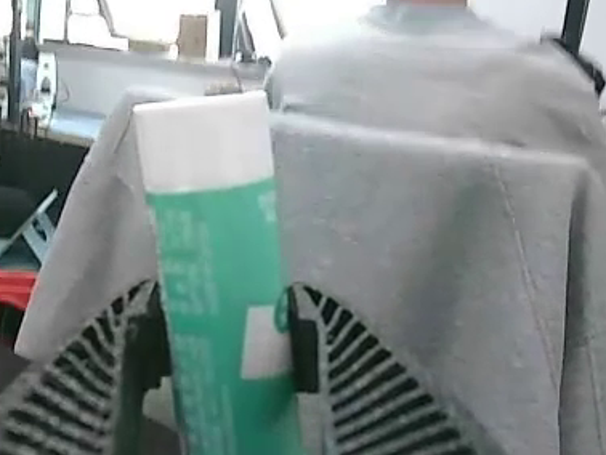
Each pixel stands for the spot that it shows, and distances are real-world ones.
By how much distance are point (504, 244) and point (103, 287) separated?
338mm

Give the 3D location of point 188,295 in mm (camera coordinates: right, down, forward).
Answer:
(-18, 11, 118)

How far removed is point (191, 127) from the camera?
0.112m

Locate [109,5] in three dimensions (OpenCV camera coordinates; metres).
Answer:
(-0.742, -0.852, 2.716)

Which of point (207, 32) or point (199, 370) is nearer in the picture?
point (199, 370)

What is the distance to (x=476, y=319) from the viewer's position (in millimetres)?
513

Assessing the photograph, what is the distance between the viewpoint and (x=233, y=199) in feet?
0.376

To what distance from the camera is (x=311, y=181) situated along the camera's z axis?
54.4cm

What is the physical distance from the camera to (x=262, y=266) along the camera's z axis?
0.119m

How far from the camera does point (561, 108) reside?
0.628 metres

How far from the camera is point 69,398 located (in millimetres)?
98

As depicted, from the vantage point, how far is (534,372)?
511 millimetres

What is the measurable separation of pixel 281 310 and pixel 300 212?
419mm

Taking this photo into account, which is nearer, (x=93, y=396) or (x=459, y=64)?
(x=93, y=396)

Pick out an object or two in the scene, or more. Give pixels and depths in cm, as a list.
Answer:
- glue stick [222,326]: 11.8 cm

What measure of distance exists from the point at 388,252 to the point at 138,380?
413mm

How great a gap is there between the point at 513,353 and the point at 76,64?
259.7cm

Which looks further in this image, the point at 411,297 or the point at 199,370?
the point at 411,297
